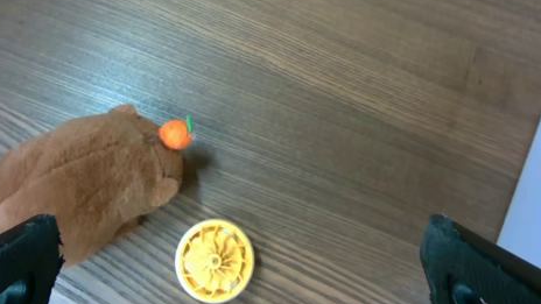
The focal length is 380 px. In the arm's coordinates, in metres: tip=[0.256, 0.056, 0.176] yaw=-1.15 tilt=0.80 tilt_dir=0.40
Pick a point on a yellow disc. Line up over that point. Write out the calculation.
Yellow disc: at (215, 249)
Going straight down, the gripper lands at: (234, 235)
Offset right in the picture ≈ -0.012 m
Offset up in the picture ≈ -0.009 m
Picture right, in the arm's axes = (cos(yaw), sin(yaw)) = (cos(-1.15), sin(-1.15)) = (0.408, -0.913)
Picture up, in the arm's axes = (-sin(yaw), cos(yaw)) = (0.913, 0.408)
Move = offset right · picture right + offset up · picture up = -0.012 · (0.408, -0.913) + (-0.009) · (0.913, 0.408) = (-0.013, 0.007) m
Target = tip + move = (0.256, 0.056) + (-0.013, 0.007) = (0.243, 0.063) m
Length of the move = √((-0.013)² + 0.007²) = 0.015 m
Lined up to begin with (within 0.02 m)? 0.015 < 0.02, so yes
